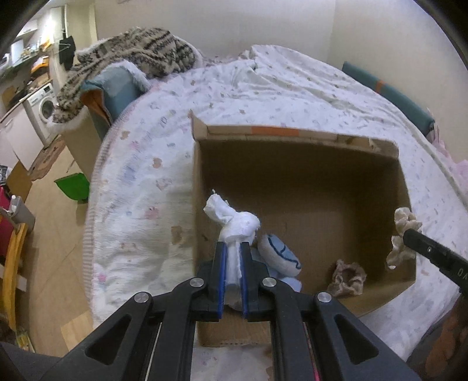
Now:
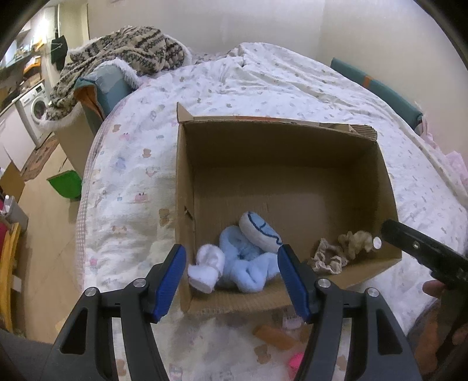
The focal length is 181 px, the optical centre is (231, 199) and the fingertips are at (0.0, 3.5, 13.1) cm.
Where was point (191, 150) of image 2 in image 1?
[206, 166]
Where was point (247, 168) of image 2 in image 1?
[265, 185]
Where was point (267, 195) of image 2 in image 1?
[286, 214]
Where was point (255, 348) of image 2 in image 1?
[266, 369]
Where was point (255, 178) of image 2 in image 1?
[273, 196]
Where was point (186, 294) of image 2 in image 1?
[204, 328]
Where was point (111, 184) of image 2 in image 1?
[120, 197]
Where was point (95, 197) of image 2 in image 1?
[103, 211]
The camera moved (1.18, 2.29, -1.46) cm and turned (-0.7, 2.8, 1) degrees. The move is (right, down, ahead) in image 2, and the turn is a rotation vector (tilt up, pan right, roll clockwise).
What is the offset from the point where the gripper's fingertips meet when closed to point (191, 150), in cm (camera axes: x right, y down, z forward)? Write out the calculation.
In image 1: (206, 166)
Lens distortion: too large to triangulate
Depth: about 21.3 cm
Right of the camera: about -4.9 cm
Down from the camera: about -6.1 cm
From the fingertips = (right, down, depth) - fingertips = (-4.9, -6.1, 21.3) - (0.0, 3.5, 13.1) = (-4.9, -9.6, 8.2) cm
Between the fingers? no
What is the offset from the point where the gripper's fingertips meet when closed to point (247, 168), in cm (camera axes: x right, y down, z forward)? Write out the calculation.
In image 1: (265, 185)
Lens distortion: small
Without the rotation = (265, 185) rotated by (0.7, -2.8, -1) degrees = (256, 182)
Parallax in y = 182 - 168 = 14 px
Pixels from centre = 182 - 199 = -17 px
Depth = (focal length * move down - pixels from centre * move ahead) / parallax = (181 * 2.29 - (-17) * (-1.46)) / 14 = (414.49 - 24.82) / 14 = 389.67 / 14 = 27.8 cm
Right of the camera = (x - centre x) * depth / focal length = (247 - 231) * 27.8 / 181 = 2.5 cm
Down from the camera = (y - centre y) * depth / focal length = (168 - 199) * 27.8 / 181 = -4.8 cm
From the fingertips = (right, down, depth) - fingertips = (2.5, -4.8, 27.8) - (0.0, 3.5, 13.1) = (2.5, -8.3, 14.7) cm
Between the fingers? no
